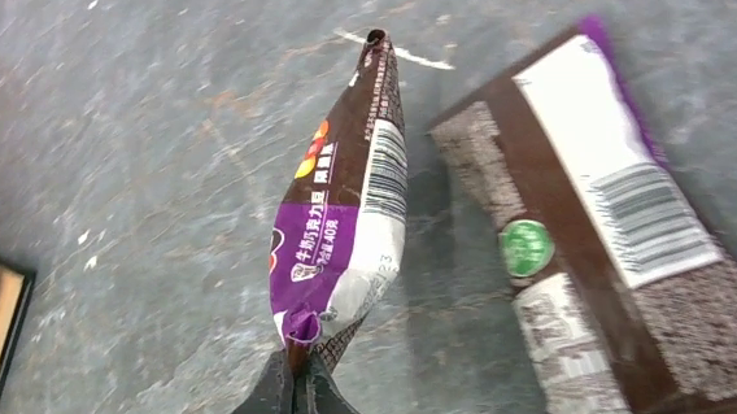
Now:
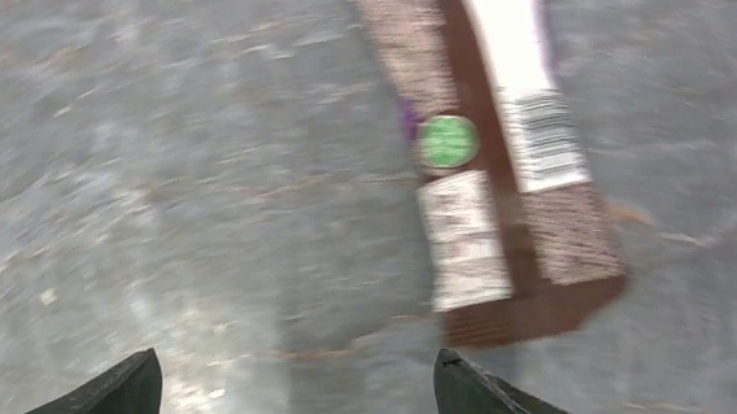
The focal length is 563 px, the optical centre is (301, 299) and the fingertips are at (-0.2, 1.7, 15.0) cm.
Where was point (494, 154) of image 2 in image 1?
[578, 252]
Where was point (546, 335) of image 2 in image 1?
out of view
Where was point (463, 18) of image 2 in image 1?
[530, 118]
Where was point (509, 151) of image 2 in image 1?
[604, 243]
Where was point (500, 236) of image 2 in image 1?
[603, 346]
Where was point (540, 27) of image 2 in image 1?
[623, 103]
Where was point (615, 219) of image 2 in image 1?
out of view
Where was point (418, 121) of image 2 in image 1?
[498, 232]
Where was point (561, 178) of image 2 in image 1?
[676, 263]
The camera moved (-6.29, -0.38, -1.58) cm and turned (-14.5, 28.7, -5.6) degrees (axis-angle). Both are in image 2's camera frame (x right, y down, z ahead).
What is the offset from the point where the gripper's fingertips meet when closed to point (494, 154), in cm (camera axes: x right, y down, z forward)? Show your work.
Same point in image 1: (578, 252)
Lens distortion: small
Without the rotation = (578, 252) rotated by (14.5, -28.7, 5.6) degrees = (291, 126)
Disparity in x = 291 - 494 = -203 px
Pixels from centre = 291 - 301 = -10 px
Depth = (focal length * move right - pixels from centre * move ahead) / disparity = (563 * (-6.29) - (-10) * (-1.58)) / (-203) = (-3541.27 - 15.8) / (-203) = -3557.07 / (-203) = 17.5 cm
Right of the camera = (x - centre x) * depth / focal length = (494 - 301) * 17.5 / 563 = 6.0 cm
Down from the camera = (y - centre y) * depth / focal length = (154 - 299) * 17.5 / 563 = -4.5 cm
Offset = (right, down, depth) - fingertips = (6.0, -4.5, 17.5) - (-0.2, 1.7, 15.0) = (6.2, -6.2, 2.5) cm
Between the fingers? no
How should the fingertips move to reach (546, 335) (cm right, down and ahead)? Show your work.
Same point in image 1: out of view, so can't triangulate
Depth by eye ≈ 17.9 cm
Right of the camera = (x - centre x) * depth / focal length = (546 - 301) * 17.9 / 563 = 7.8 cm
Down from the camera = (y - centre y) * depth / focal length = (335 - 299) * 17.9 / 563 = 1.1 cm
Offset = (right, down, depth) - fingertips = (7.8, 1.1, 17.9) - (-0.2, 1.7, 15.0) = (8.0, -0.6, 2.9) cm
Between the fingers? no
